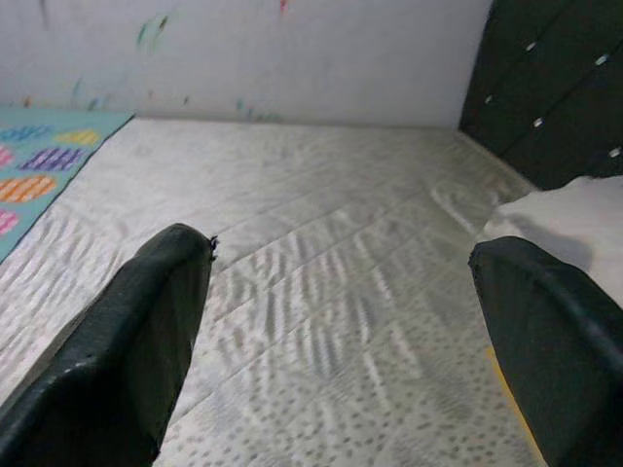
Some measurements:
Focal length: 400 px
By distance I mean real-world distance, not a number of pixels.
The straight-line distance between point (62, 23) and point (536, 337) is 157.0 centimeters.
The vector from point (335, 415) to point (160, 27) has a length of 128.4 centimeters.
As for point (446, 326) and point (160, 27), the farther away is point (160, 27).
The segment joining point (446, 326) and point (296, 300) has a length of 24.2 centimeters.
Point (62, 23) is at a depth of 124.1 centimeters.
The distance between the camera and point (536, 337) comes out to 7.6 centimeters.
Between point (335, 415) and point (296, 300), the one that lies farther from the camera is point (296, 300).
